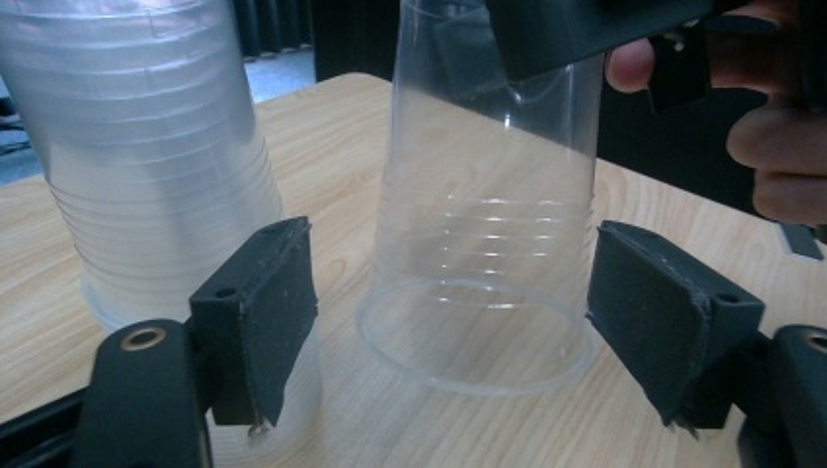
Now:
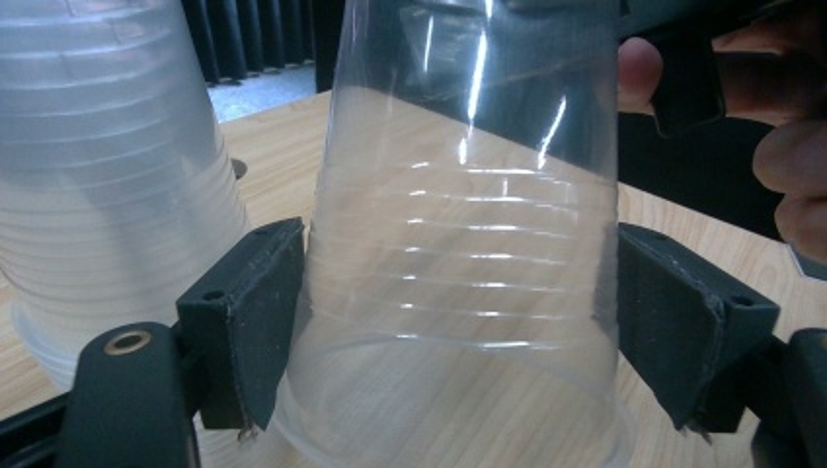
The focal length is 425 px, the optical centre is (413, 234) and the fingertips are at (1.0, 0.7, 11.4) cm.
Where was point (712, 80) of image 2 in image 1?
[702, 67]
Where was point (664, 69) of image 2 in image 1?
[655, 64]
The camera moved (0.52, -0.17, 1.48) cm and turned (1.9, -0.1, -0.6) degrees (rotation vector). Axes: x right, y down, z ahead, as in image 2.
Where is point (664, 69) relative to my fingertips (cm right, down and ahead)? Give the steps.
In image 1: (655, 64)
Lens distortion: small
With the camera's turn undone = (655, 64) rotated by (-1.9, 0.1, 0.6) degrees = (655, 82)
Shift in y = 82 - 69 = 13 px
Pixels from centre = 82 - 234 = -152 px
Depth = (focal length × move down - pixels from centre × move ahead) / shift = (425 × (-0.17) - (-152) × 1.48) / 13 = (-72.25 - (-224.96)) / 13 = 152.71 / 13 = 11.7 cm
Right of the camera = (x - centre x) × depth / focal length = (664 - 413) × 11.7 / 425 = 6.9 cm
Down from the camera = (y - centre y) × depth / focal length = (69 - 234) × 11.7 / 425 = -4.5 cm
Offset = (right, down, depth) - fingertips = (6.9, -4.5, 11.7) - (1.0, 0.7, 11.4) = (5.9, -5.2, 0.3) cm
Is that point where the fingertips would close? no
